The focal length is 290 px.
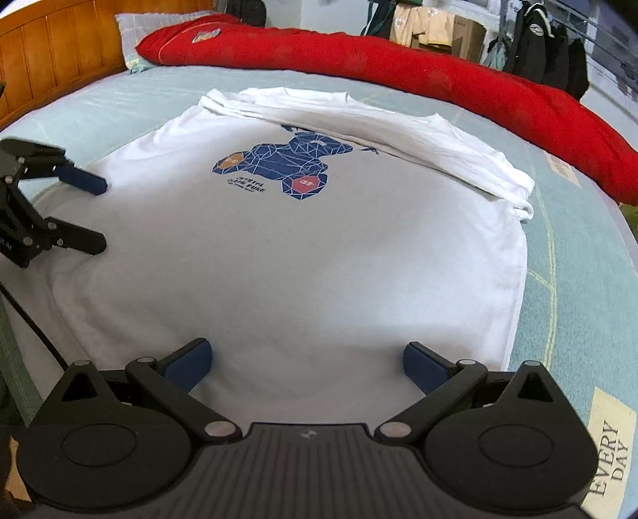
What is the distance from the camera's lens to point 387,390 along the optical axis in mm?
127

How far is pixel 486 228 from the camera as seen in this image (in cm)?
22.3

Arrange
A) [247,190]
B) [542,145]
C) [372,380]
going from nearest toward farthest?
[372,380] → [247,190] → [542,145]

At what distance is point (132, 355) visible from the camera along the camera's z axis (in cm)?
12.8

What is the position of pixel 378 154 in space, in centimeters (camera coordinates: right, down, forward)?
(7.4, -12.6, 28.8)

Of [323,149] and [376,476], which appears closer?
[376,476]

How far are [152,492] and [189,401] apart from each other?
0.108 feet

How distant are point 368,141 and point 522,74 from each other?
4.058ft

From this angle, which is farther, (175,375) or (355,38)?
(355,38)

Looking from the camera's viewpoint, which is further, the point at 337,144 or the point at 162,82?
the point at 162,82

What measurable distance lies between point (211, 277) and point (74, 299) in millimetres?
96

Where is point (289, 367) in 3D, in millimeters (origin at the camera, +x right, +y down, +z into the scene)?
(-9, 43, 132)

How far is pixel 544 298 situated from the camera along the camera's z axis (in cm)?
18.0

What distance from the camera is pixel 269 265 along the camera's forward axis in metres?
0.171

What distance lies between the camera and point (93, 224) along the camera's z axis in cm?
19.1

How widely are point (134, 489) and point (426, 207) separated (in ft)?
0.815

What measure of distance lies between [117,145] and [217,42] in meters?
0.727

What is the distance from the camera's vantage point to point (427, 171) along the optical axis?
0.908 feet

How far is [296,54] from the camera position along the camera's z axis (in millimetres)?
623

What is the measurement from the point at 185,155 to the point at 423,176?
23.8 centimetres

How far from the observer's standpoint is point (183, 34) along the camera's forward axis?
822 mm

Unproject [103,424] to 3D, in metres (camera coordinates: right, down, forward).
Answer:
(-0.046, 0.034, 0.048)

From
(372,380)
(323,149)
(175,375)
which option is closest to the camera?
(175,375)
